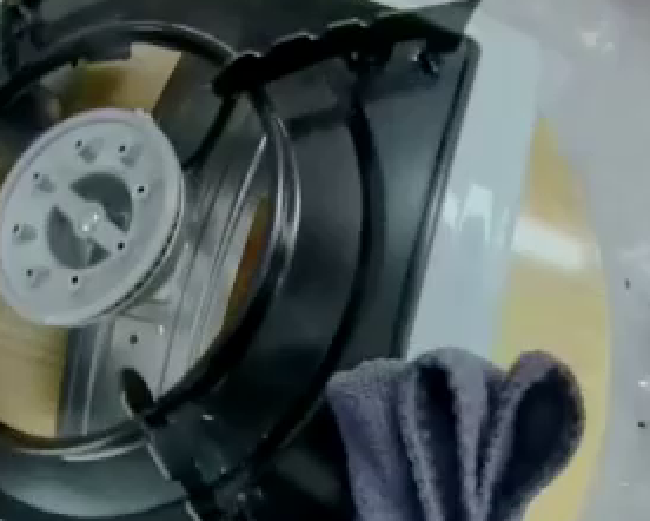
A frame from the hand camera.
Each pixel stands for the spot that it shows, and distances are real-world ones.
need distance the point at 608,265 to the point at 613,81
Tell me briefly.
About 34.8 in, straight-line.
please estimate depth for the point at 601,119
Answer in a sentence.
I'd say 44.7 in.
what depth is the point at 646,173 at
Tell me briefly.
Roughly 42.7 in from the viewpoint.
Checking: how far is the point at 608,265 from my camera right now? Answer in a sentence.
The point at 608,265 sits about 38.2 in away.
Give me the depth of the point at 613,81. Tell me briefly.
Roughly 47.2 in.
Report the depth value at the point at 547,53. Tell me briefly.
Maybe 47.4 in.
